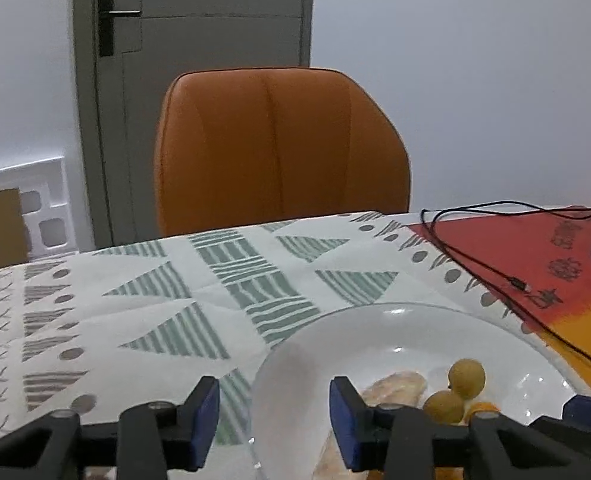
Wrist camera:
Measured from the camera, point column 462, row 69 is one hundred one centimetres away.
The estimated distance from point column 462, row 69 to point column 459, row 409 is ninety-nine centimetres.
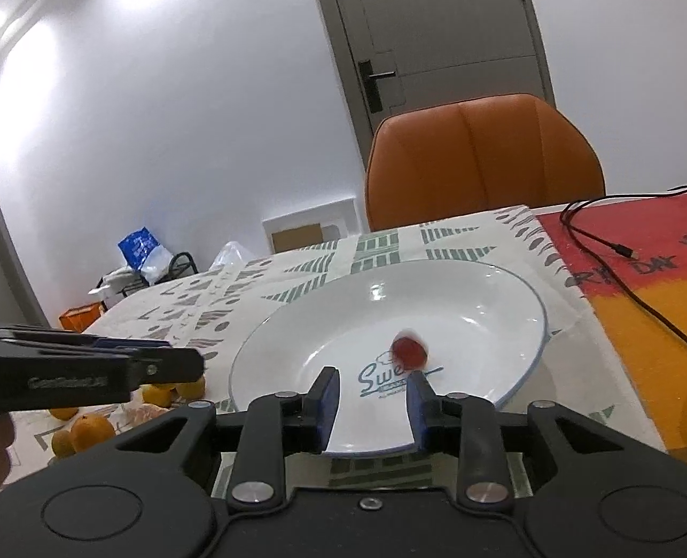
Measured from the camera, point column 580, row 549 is four centimetres away.
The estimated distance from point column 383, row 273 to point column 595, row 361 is nineteen centimetres.
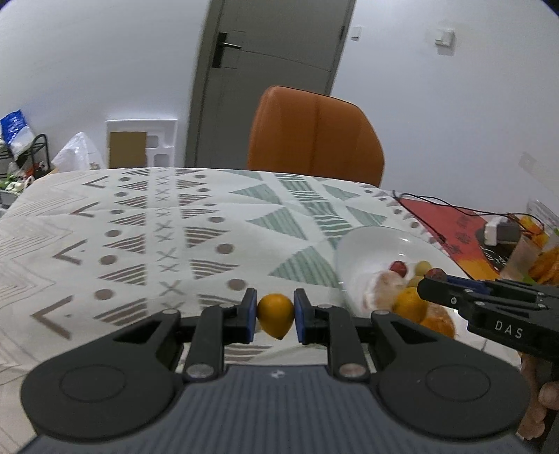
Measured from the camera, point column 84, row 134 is one hundred fourteen centimetres away.
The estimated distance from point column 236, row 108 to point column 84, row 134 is ninety-six centimetres.
